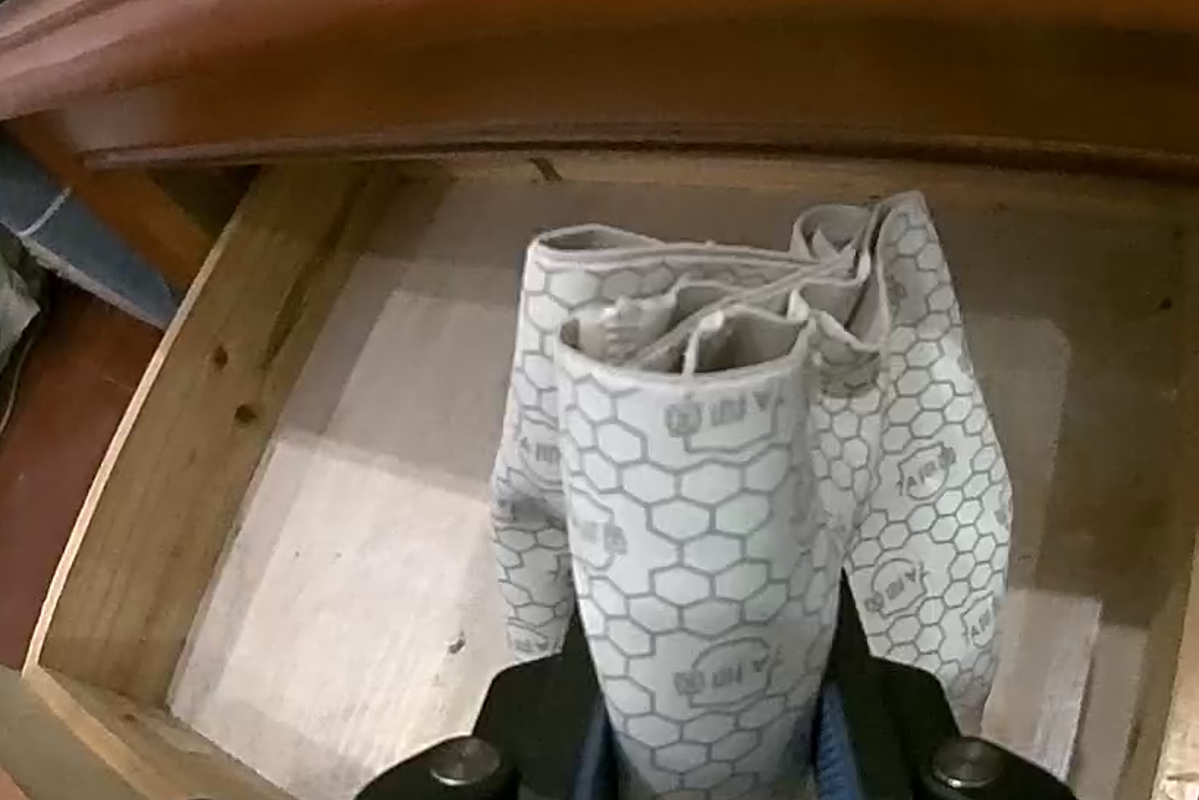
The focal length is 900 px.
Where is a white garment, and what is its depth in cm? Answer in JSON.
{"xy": [730, 430], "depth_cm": 7.5}
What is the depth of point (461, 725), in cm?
26.6
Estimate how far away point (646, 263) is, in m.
0.10
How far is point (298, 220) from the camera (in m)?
0.36
